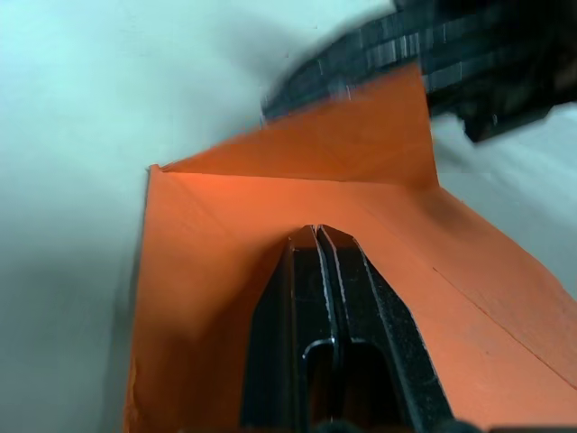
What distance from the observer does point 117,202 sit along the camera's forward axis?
0.10 meters

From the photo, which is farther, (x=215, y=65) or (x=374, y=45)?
(x=215, y=65)

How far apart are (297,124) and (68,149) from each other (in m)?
0.07

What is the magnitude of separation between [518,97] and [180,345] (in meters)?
0.12

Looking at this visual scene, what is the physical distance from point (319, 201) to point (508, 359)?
6.9 centimetres

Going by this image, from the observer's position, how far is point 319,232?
3.52 inches

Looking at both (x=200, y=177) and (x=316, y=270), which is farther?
(x=200, y=177)

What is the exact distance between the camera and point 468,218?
13.5cm

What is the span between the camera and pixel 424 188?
0.14 meters

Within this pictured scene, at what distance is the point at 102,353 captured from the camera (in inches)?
2.92

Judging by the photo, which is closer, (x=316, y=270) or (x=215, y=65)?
(x=316, y=270)

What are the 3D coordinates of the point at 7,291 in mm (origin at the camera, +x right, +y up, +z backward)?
(-61, -16, -75)

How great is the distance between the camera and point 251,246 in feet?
0.32

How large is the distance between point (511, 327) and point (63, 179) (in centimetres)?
13.4

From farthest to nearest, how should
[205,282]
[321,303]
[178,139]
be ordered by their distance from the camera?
1. [178,139]
2. [205,282]
3. [321,303]

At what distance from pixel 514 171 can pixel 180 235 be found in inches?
6.08

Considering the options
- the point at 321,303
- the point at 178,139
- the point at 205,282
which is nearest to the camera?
the point at 321,303

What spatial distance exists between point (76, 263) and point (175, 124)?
0.181 ft

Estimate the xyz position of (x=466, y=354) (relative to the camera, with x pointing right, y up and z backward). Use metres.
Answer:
(0.048, -0.037, -0.095)

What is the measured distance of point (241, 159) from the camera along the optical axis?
0.350ft

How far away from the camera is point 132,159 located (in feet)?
0.34

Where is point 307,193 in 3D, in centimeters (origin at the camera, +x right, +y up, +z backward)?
(0.6, 0.7, -11.3)

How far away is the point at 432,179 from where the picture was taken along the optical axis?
132mm
